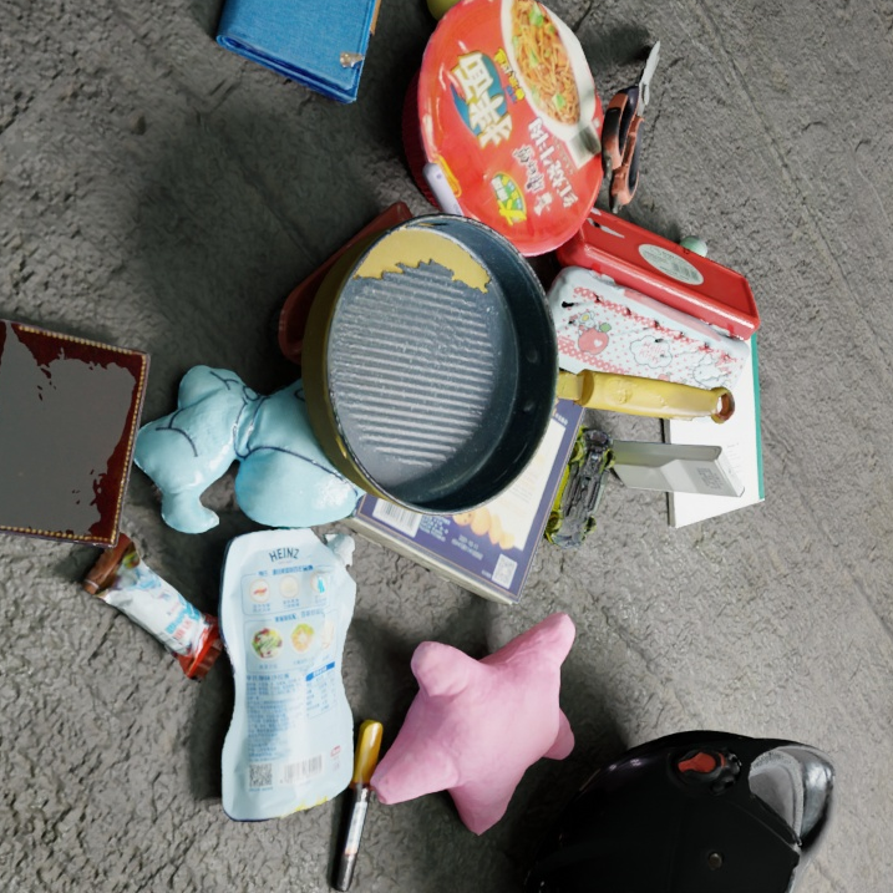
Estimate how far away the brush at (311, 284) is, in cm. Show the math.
Edges: (399, 201), (282, 354)
True span across the line of sight ≈ 13.3 cm
Span in the image = sqrt((399 - 282)^2 + (354 - 201)^2) = 193 px
Focal length ≈ 1140 px
Distance from the camera = focal length * true span / span in the image = 1140 * 13.3 / 193 = 78.6 cm
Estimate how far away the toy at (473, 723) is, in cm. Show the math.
Edges: (378, 800), (569, 617)
True span across the line of sight ≈ 20.1 cm
Span in the image = sqrt((569 - 378)^2 + (800 - 617)^2) = 265 px
Distance from the camera = focal length * true span / span in the image = 1140 * 20.1 / 265 = 86.5 cm
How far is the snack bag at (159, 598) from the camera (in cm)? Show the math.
Edges: (98, 557), (217, 658)
True span across the line of sight ≈ 9.8 cm
Span in the image = sqrt((217 - 98)^2 + (658 - 557)^2) = 156 px
Distance from the camera = focal length * true span / span in the image = 1140 * 9.8 / 156 = 71.6 cm
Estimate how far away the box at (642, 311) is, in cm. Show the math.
Edges: (551, 284), (759, 325)
True span across the line of sight ≈ 17.7 cm
Span in the image = sqrt((759 - 551)^2 + (325 - 284)^2) = 212 px
Distance from the camera = focal length * true span / span in the image = 1140 * 17.7 / 212 = 95.2 cm
